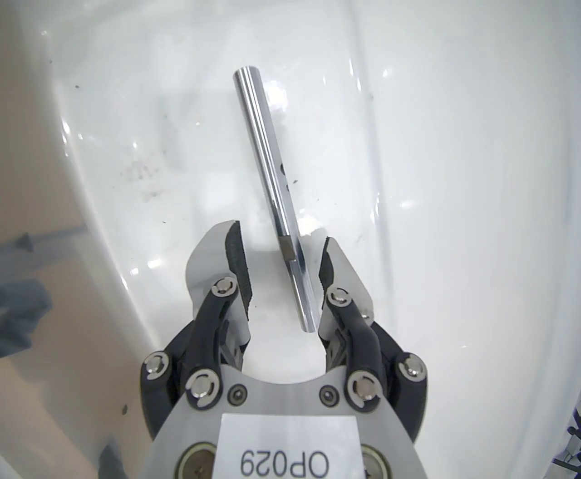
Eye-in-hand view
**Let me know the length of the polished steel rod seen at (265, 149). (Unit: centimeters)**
14.8 cm

